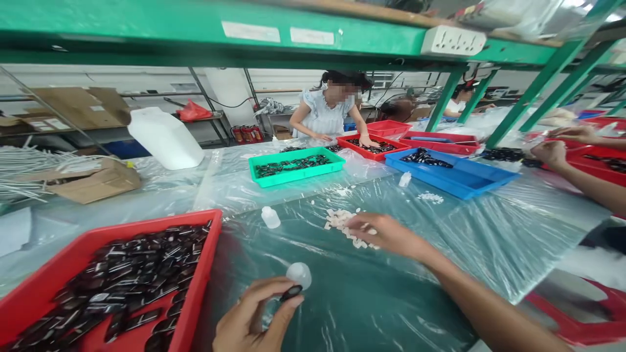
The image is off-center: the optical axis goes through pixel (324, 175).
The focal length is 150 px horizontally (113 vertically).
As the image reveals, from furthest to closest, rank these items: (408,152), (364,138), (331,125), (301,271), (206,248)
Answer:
(331,125)
(364,138)
(408,152)
(206,248)
(301,271)

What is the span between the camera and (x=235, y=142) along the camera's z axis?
10.321ft

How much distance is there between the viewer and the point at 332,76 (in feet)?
2.560

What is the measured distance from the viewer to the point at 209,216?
0.393m

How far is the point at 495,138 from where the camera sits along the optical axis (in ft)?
2.449

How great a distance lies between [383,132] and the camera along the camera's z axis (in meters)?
1.056

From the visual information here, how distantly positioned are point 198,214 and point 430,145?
1.083 metres

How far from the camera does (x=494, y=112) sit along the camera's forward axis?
88.6 cm

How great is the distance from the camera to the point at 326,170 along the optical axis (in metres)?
0.636

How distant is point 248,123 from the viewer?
2.829m

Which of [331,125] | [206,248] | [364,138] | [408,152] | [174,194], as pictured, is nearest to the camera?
[206,248]

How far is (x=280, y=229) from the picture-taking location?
1.284 feet

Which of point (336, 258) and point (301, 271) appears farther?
point (336, 258)

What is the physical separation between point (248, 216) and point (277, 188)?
6.07 inches

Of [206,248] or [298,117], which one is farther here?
[298,117]

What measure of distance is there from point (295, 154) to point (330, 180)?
1.070ft

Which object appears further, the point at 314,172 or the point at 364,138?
the point at 364,138

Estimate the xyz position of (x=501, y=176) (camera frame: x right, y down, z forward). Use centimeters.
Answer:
(64.1, 0.6, 55.2)

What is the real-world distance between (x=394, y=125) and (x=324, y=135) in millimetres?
622

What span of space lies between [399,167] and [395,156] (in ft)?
0.251

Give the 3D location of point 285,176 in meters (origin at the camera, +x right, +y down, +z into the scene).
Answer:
(-0.148, 0.006, 0.576)

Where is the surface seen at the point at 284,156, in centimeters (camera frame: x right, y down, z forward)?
(-21.2, -13.0, 80.9)

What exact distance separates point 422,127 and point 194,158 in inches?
60.42
